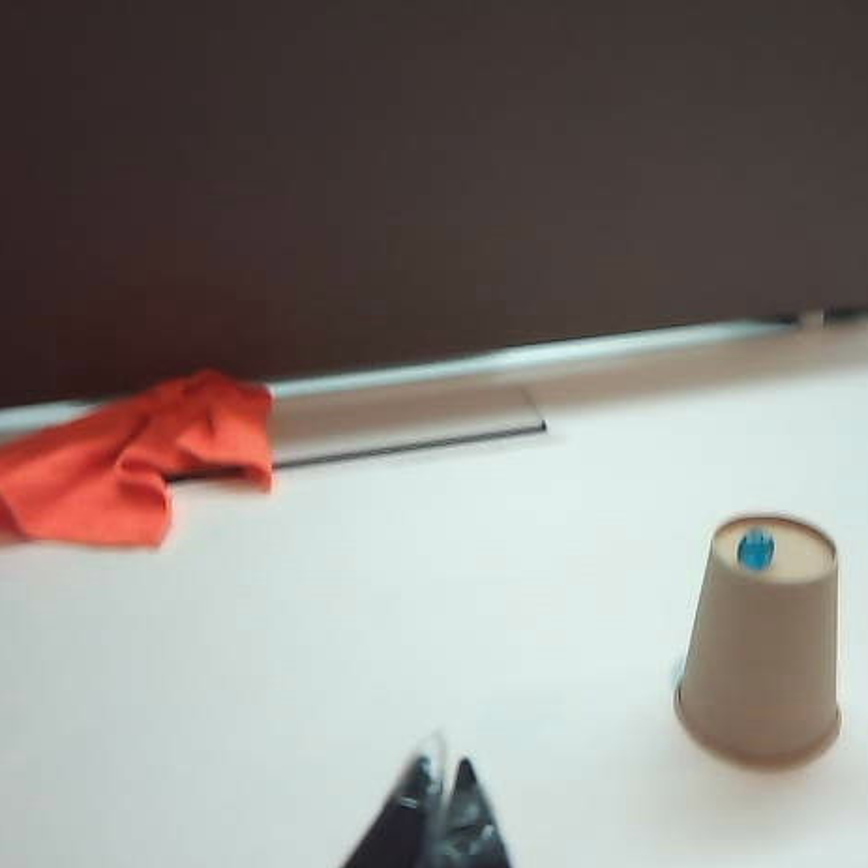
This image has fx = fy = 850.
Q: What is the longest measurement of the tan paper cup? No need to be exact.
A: 4 inches
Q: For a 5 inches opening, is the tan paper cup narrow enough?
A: yep
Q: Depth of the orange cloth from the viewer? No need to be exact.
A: 24 inches
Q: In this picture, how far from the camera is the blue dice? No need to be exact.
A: 14 inches
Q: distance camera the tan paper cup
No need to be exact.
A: 14 inches
